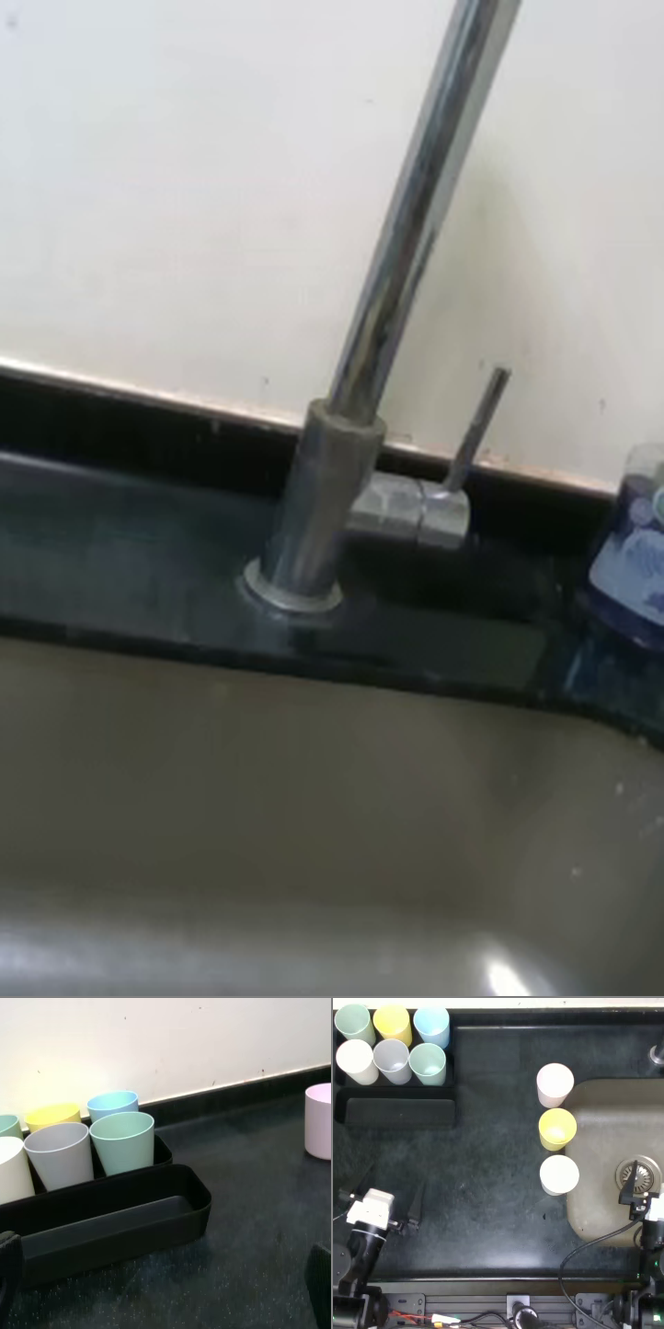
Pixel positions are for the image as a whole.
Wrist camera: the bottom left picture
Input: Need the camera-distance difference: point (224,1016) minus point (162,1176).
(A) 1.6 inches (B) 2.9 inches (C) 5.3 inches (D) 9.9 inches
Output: C
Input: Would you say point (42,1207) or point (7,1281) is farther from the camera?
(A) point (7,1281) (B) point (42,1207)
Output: B
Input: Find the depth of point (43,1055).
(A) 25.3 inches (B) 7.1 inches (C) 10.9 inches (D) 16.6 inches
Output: D
